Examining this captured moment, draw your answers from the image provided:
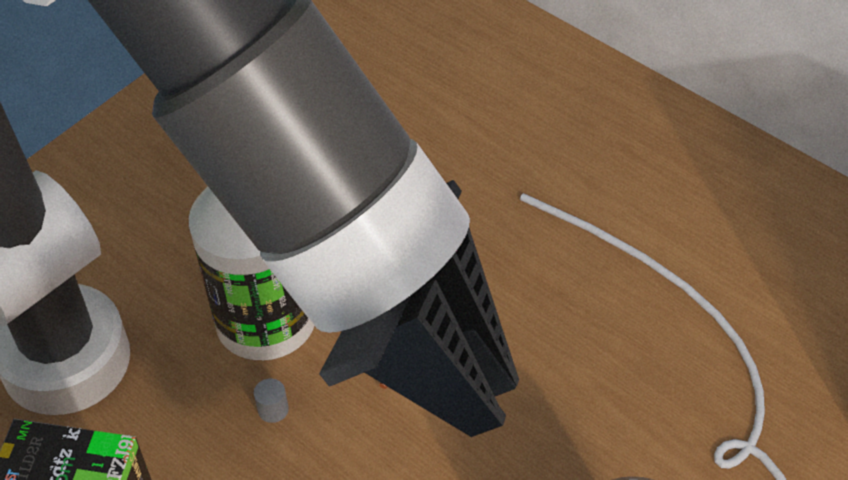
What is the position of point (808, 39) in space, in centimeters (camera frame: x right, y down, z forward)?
(24.8, -12.9, 94.6)

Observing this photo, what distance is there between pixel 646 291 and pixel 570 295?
1.93 inches

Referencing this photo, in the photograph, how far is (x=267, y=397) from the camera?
2.898ft

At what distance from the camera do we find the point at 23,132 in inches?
74.40

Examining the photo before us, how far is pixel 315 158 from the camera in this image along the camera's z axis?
0.430 meters

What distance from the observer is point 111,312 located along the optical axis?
2.984 feet

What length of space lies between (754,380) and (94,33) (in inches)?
52.58

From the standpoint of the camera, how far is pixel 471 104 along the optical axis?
1057 mm

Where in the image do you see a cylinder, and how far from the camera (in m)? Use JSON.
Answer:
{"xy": [271, 400], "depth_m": 0.882}

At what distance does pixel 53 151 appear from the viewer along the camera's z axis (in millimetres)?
1045

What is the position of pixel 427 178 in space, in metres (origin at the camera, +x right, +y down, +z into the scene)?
(0.001, -0.019, 0.453)

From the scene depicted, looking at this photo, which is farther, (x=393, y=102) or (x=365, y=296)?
(x=393, y=102)

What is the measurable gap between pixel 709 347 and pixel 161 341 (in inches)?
13.68

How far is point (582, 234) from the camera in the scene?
97.8 centimetres

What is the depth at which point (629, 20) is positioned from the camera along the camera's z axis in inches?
41.57

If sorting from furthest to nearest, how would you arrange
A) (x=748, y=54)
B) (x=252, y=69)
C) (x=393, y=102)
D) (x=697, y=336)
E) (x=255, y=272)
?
(x=393, y=102) > (x=748, y=54) > (x=697, y=336) > (x=255, y=272) > (x=252, y=69)

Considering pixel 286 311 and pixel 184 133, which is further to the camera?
pixel 286 311

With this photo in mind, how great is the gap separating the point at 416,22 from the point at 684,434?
401mm
